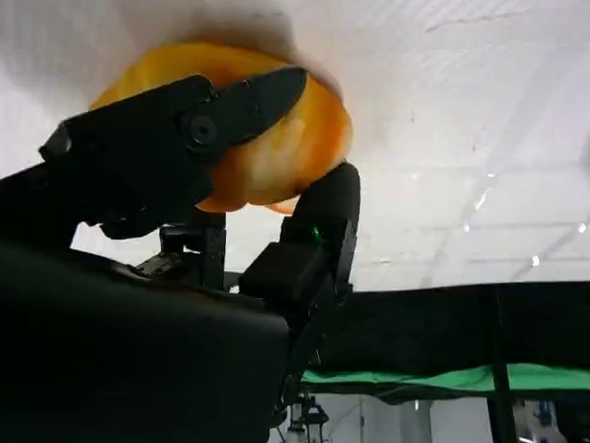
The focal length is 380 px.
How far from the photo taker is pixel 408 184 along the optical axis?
0.746ft

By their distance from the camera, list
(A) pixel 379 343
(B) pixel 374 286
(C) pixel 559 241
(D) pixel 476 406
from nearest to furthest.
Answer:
(C) pixel 559 241, (B) pixel 374 286, (A) pixel 379 343, (D) pixel 476 406

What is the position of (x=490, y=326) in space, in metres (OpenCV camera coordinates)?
(0.347, 0.187, 0.659)

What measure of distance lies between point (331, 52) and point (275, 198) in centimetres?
5.9

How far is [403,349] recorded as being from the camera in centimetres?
68.1

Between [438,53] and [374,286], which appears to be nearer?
[438,53]

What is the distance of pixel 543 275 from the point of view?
1.308ft

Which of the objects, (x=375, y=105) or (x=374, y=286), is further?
(x=374, y=286)

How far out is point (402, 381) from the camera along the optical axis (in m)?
0.690

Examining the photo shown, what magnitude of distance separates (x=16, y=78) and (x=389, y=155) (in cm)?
17.2

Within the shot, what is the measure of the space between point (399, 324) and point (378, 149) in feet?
1.878

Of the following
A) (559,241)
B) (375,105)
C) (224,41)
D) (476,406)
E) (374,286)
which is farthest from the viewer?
(476,406)

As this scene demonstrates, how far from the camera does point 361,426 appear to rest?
147.8 centimetres

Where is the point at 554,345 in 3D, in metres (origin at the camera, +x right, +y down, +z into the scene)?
(0.460, 0.221, 0.657)

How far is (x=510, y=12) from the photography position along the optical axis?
12.1 centimetres

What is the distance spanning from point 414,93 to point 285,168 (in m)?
0.071

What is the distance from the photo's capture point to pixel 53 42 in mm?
136

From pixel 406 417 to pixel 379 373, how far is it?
955 mm

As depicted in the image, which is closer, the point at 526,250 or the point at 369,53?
the point at 369,53

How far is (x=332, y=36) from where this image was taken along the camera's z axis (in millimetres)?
132

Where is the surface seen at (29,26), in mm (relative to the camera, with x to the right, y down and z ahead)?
(-93, -68, 131)

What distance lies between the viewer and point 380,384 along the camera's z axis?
805 millimetres

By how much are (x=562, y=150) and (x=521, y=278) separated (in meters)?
0.265
